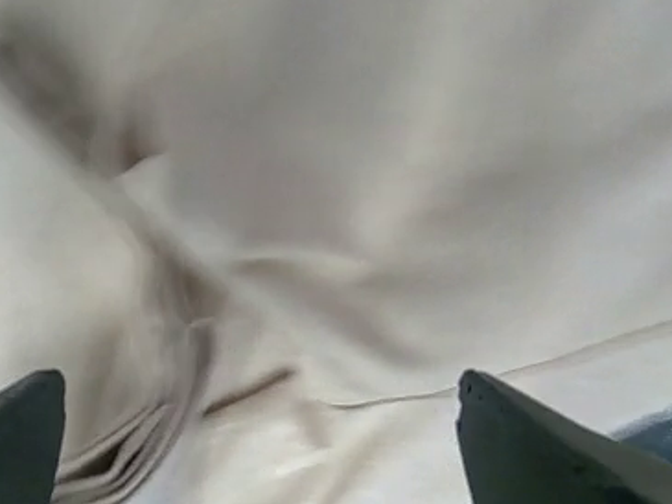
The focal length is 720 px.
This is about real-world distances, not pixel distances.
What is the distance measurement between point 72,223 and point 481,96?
0.109 metres

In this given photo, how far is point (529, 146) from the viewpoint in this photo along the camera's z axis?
186 millimetres

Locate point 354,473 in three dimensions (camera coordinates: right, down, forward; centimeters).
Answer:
(0.5, 6.8, 21.9)

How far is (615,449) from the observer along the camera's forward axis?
0.333 ft

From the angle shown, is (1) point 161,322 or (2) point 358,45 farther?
(1) point 161,322

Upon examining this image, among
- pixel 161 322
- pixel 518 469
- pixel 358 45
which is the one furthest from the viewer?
pixel 161 322

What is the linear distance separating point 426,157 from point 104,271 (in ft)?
0.297

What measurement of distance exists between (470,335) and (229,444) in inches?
3.09

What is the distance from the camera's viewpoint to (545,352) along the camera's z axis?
0.665 ft

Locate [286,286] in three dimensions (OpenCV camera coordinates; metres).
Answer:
(-0.013, 0.009, 0.186)

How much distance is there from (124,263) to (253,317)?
0.126 feet

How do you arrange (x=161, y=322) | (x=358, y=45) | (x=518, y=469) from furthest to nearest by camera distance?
(x=161, y=322) → (x=358, y=45) → (x=518, y=469)

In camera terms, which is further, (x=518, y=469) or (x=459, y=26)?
(x=459, y=26)

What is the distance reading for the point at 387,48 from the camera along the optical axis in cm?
17.5

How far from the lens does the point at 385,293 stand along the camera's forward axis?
19.5 centimetres

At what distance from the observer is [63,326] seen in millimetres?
198

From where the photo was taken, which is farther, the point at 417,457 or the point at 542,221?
the point at 417,457

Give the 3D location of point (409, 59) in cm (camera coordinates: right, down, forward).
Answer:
(1.7, -4.5, 17.6)

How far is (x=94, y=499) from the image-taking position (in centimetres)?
21.9

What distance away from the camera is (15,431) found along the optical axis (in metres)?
0.114

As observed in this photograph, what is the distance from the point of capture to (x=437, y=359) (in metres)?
0.199

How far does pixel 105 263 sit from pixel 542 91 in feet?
0.393
